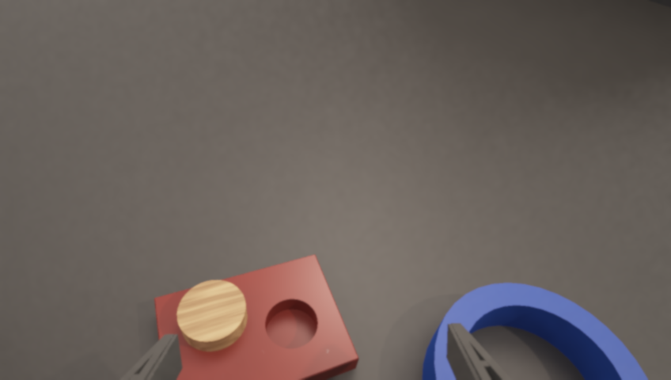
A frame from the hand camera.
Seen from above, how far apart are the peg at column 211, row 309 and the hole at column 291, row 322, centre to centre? 1.5 inches.
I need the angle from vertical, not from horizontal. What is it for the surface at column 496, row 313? 0 deg.
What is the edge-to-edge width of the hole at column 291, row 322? 1.0 inches.
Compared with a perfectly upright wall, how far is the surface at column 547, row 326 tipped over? 0 deg.
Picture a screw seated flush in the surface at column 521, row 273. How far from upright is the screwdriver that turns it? 0 deg.
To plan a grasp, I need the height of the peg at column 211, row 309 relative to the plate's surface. 0.4 inches.
